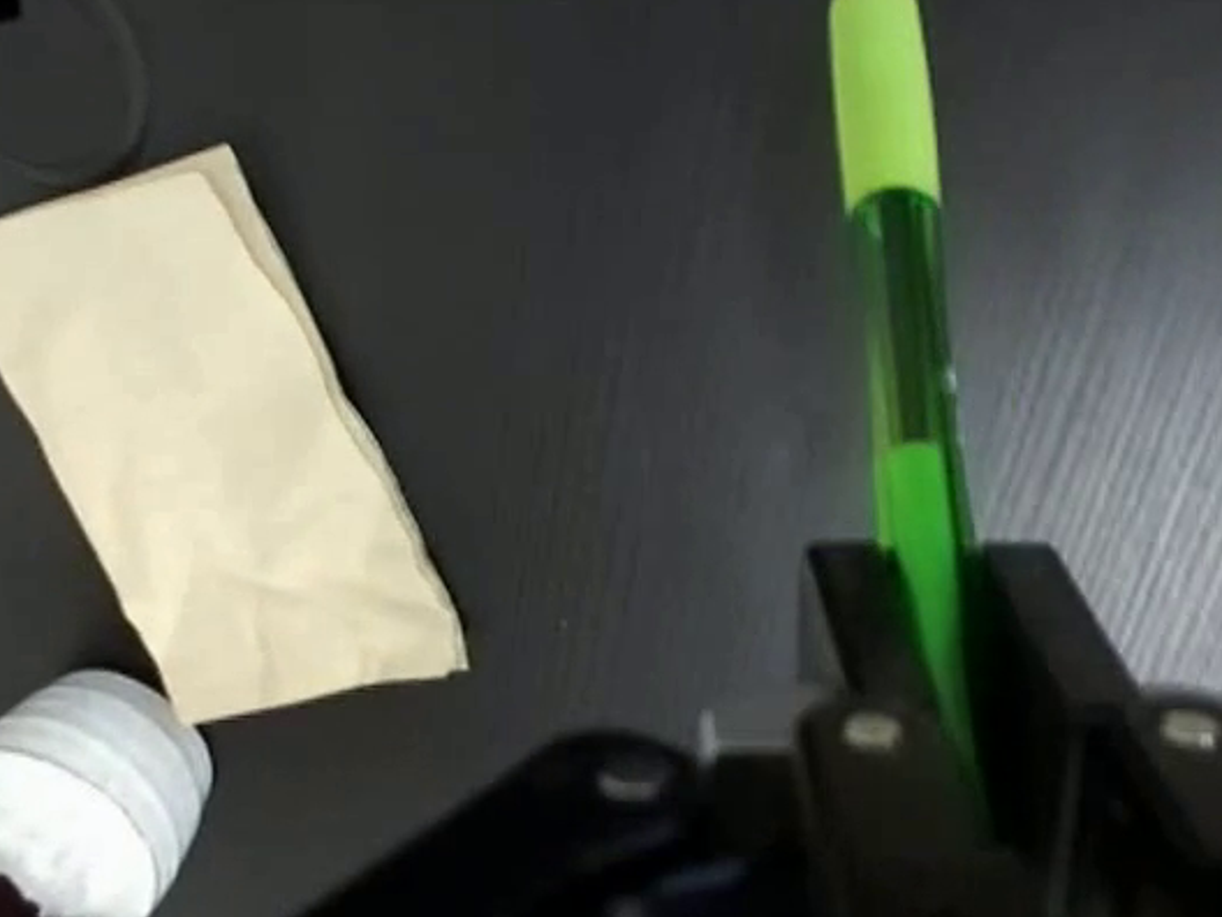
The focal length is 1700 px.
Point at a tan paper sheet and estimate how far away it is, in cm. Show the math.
Position in the image: (126, 285)
Edges: (77, 194), (326, 694)
Span in pixels = sqrt((326 - 77)**2 + (694 - 194)**2) = 559 px
Actual span ~ 16.5 cm
Distance from the camera = focal length * actual span / span in pixels = 1700 * 16.5 / 559 = 50.2 cm
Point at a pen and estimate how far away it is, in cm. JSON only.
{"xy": [875, 19], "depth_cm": 18.9}
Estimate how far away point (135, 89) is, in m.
0.43
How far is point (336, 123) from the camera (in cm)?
42.3
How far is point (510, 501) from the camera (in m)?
0.47
